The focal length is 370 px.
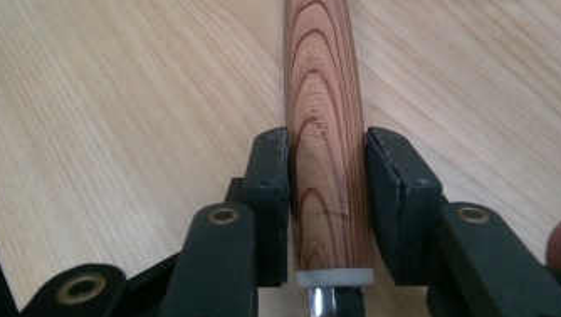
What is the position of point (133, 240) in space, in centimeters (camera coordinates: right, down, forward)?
(-4.7, 2.7, 12.3)

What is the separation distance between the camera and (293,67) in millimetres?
99

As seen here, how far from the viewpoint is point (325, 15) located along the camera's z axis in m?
0.113

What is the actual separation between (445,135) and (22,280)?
14.5 cm

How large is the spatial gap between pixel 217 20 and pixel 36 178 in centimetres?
8.7

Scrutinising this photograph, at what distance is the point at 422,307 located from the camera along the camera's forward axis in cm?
10.3

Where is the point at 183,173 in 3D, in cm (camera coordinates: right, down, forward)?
(-3.2, 0.5, 12.5)

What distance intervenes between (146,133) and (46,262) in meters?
0.053

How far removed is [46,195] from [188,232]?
0.095 meters

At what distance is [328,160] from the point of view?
3.46 inches

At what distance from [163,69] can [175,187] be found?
4.5 cm

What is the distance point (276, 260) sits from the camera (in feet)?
0.256

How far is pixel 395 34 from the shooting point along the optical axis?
0.397 feet

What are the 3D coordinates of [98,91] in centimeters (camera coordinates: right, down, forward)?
(-6.8, -2.5, 14.2)

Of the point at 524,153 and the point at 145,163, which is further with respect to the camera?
the point at 145,163

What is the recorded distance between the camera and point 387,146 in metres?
0.083

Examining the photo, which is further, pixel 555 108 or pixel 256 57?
pixel 256 57

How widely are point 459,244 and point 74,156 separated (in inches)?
5.11

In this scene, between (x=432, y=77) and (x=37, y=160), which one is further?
(x=37, y=160)

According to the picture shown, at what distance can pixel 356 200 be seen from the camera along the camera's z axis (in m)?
0.086

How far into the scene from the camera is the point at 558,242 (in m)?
0.075

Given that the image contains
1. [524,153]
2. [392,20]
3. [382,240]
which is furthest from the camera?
[392,20]

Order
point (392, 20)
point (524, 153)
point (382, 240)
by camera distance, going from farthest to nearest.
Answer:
point (392, 20) > point (524, 153) > point (382, 240)
